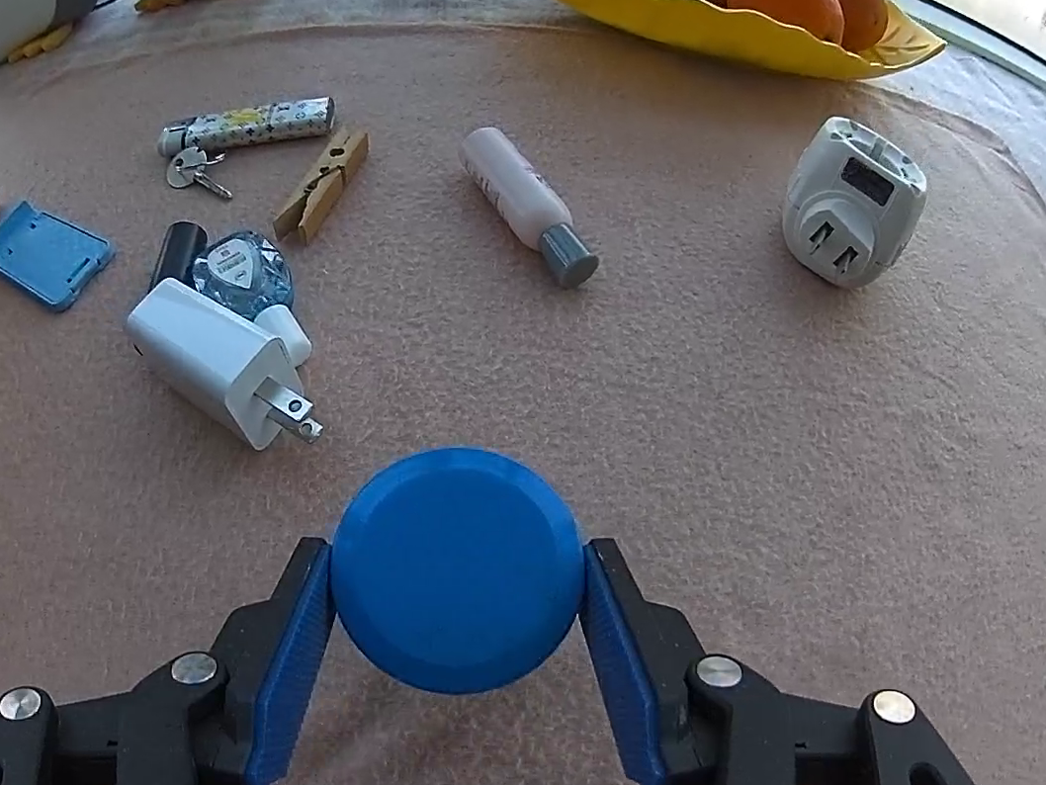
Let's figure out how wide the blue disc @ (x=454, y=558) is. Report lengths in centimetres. 4.8
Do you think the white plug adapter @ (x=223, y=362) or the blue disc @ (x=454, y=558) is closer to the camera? blue disc
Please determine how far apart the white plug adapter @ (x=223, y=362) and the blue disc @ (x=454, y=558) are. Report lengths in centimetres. 8.0
